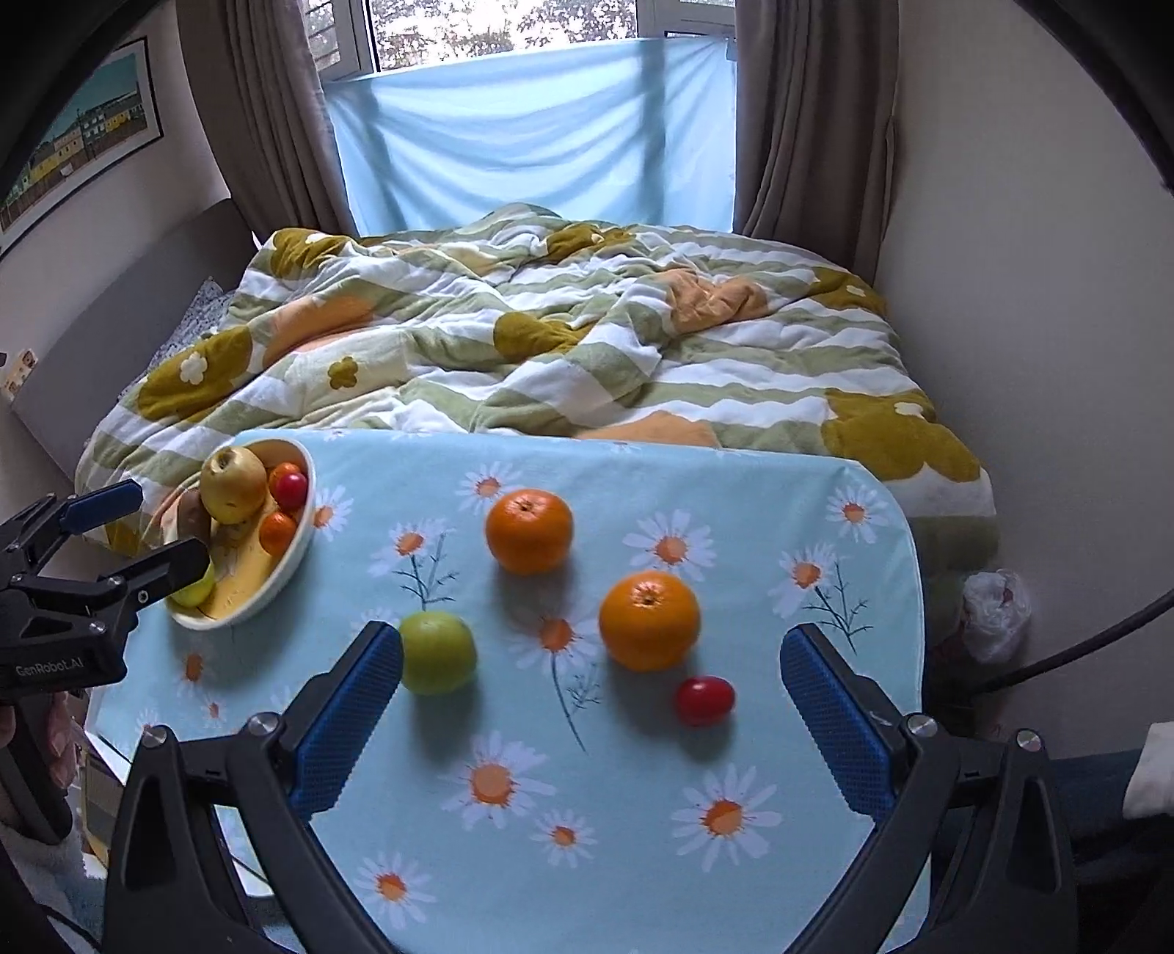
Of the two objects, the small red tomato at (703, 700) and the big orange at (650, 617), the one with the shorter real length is the small red tomato.
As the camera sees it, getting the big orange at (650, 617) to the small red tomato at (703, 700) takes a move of 1.2 in right, 1.9 in down and 0.2 in back.
